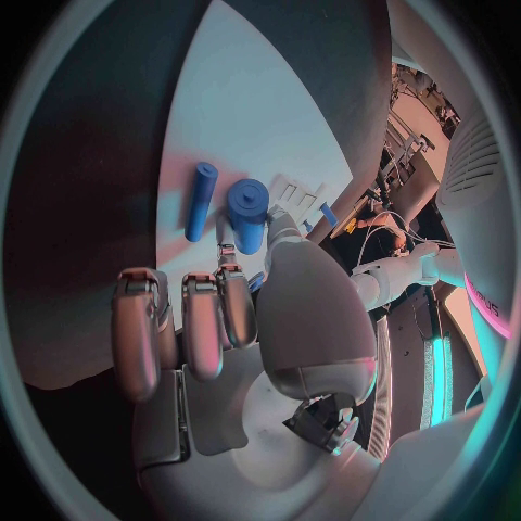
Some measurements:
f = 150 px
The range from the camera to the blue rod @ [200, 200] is 85 millimetres.
